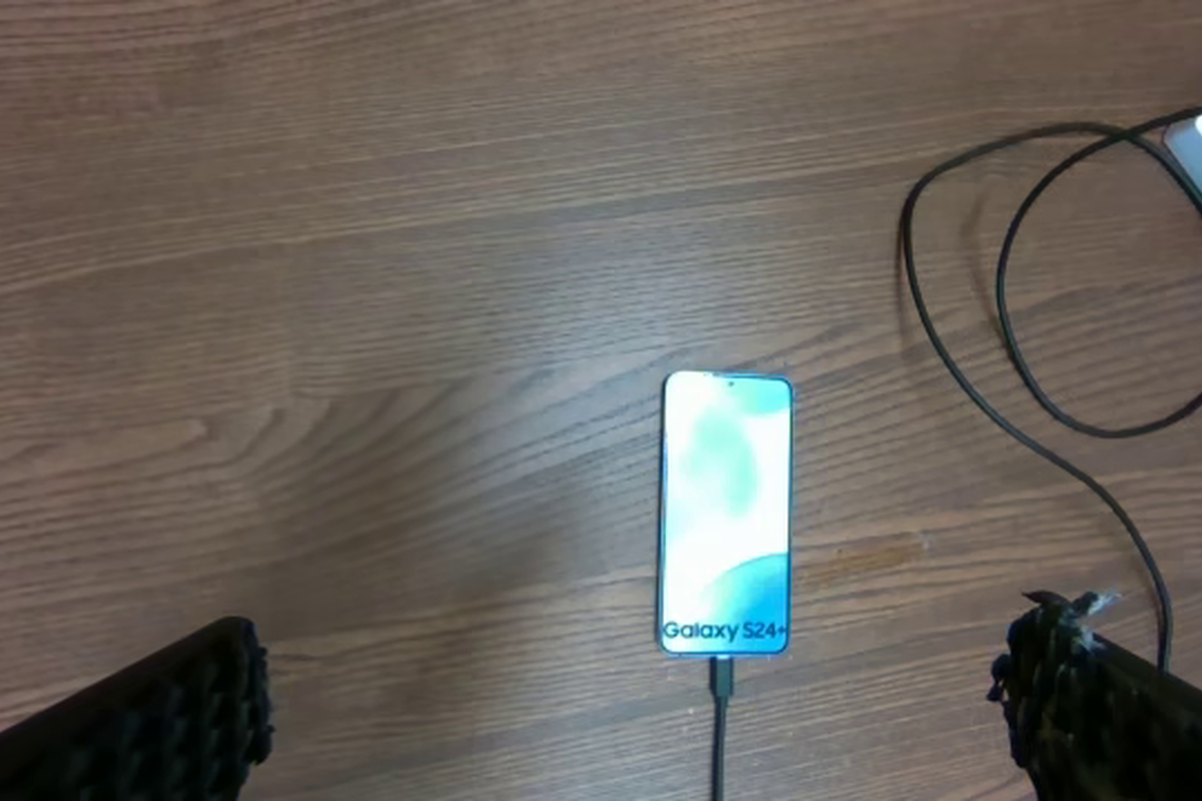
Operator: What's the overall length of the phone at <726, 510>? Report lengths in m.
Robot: 0.157
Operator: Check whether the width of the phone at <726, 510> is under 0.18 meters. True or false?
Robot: true
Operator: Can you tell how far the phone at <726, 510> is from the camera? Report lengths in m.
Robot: 0.412
